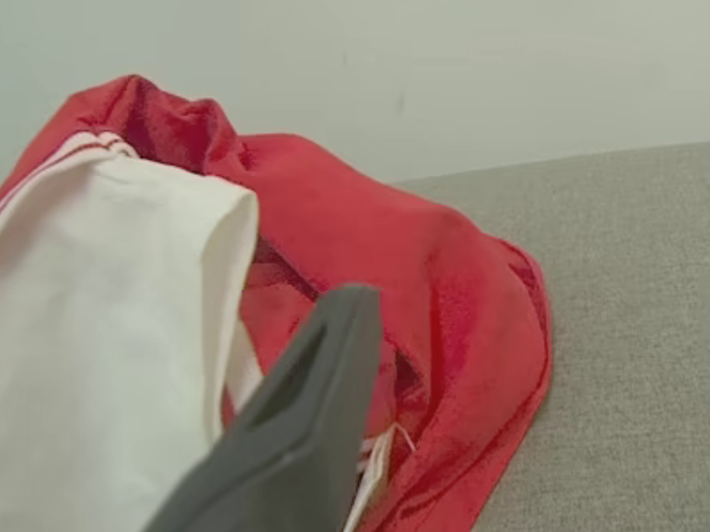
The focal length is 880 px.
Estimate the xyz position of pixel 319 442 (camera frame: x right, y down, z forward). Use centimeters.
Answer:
(-0.3, 1.7, 9.0)

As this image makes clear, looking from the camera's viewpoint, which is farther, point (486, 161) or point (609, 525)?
point (486, 161)

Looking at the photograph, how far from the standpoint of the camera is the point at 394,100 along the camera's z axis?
65.0 centimetres

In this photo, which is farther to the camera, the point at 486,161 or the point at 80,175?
the point at 486,161

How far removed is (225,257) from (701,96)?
488 mm

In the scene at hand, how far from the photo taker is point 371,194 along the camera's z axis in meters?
0.273

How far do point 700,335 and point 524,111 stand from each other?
37.4cm

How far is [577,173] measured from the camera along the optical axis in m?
0.441

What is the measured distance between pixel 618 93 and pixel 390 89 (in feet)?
0.540

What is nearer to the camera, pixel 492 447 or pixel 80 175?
pixel 80 175

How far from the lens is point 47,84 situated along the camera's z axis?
0.704 metres

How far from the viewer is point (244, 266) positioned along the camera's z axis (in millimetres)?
210

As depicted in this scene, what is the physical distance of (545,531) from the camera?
23.2 cm

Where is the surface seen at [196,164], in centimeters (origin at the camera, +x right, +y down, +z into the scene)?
(-4.4, -3.0, 27.9)

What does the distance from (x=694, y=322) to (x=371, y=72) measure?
40.2cm

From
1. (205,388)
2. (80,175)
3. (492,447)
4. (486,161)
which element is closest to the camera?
(205,388)

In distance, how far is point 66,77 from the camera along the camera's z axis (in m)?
0.697

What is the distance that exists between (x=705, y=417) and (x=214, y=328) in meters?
0.145

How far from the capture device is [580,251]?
35.5 centimetres

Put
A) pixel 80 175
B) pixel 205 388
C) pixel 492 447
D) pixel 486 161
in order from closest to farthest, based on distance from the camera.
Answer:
pixel 205 388
pixel 80 175
pixel 492 447
pixel 486 161

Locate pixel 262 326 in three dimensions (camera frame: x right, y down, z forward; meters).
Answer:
(-0.021, 0.014, 0.218)

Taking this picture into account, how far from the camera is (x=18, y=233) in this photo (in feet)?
0.756
